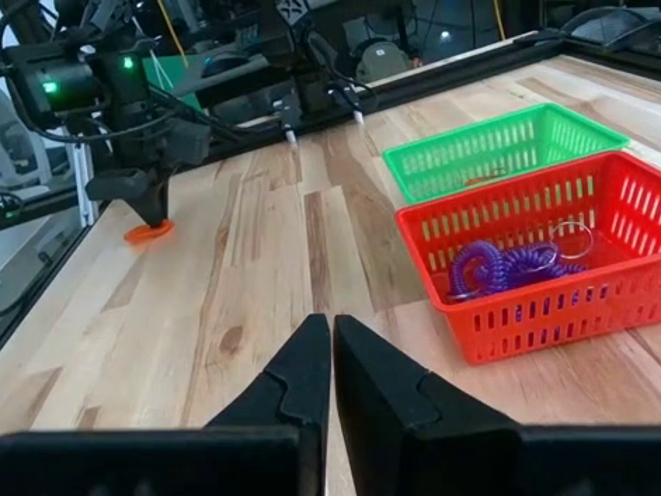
Operator: Robot, how far forward along the gripper's pointing direction is the green basket at 532,139 from your fingertips? Give it in cm.
Robot: 31.2 centimetres more.
Operator: From this vantage point, how far off is the red basket at 657,260? Give it in cm.
Robot: I'd estimate 21.9 centimetres.
Operator: Tell me the sideways offset of the green basket at 532,139 relative to the end effector. Give it in cm.
Robot: From here, 20.3 centimetres to the right.
Operator: To get my fingers lined up with the red basket at 657,260, which way and how far do I move sideways? Give it in cm.
Robot: That's 16.9 centimetres to the right.
